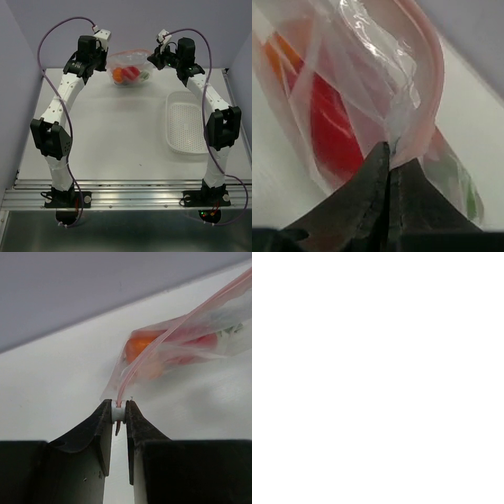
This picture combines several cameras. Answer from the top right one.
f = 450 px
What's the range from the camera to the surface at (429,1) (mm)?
The camera is 509mm from the surface at (429,1).
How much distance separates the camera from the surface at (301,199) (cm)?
The camera is 42.6cm from the surface at (301,199).
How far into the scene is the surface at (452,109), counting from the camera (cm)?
It's roughly 47.9cm from the lens.
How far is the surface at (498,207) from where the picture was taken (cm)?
The surface at (498,207) sits about 43.3cm away.
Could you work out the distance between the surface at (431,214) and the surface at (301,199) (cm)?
Around 35.4cm.
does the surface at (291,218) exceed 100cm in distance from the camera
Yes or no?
No.
